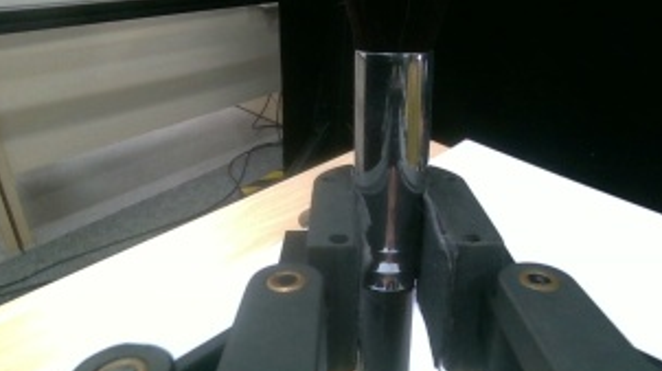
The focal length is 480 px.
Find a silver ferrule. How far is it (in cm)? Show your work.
Location: (393, 73)
Edges: (393, 53), (393, 290)
Apparent span = 290 − 53 = 237 px
Actual span ≈ 4.4 cm
Distance from the camera = focal length × actual span ÷ apparent span = 480 × 4.4 ÷ 237 = 8.9 cm
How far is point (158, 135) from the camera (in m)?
1.863
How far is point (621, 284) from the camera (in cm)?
39.4
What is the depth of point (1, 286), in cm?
122.9
